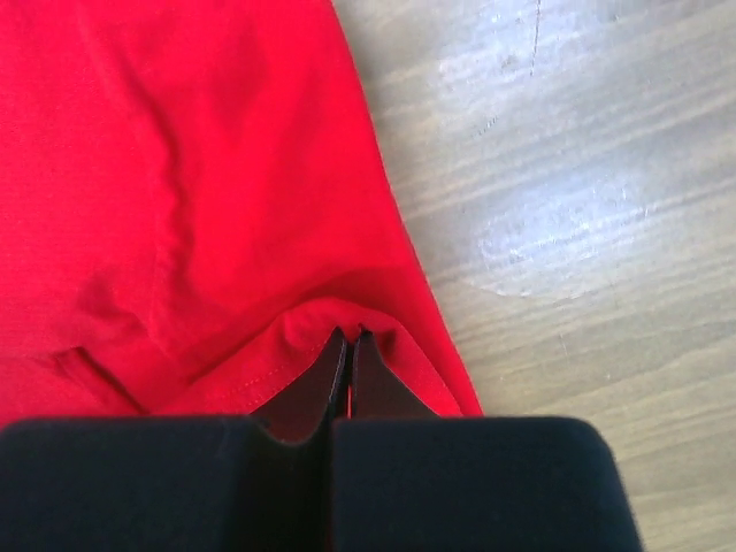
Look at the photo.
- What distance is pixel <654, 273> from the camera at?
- roughly 16.8 cm
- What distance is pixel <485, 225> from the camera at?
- roughly 16.3 cm
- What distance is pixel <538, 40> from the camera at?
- roughly 13.9 cm
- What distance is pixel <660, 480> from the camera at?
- roughly 20.7 cm
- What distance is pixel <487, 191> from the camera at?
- roughly 15.8 cm
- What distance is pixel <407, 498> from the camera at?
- roughly 3.0 cm
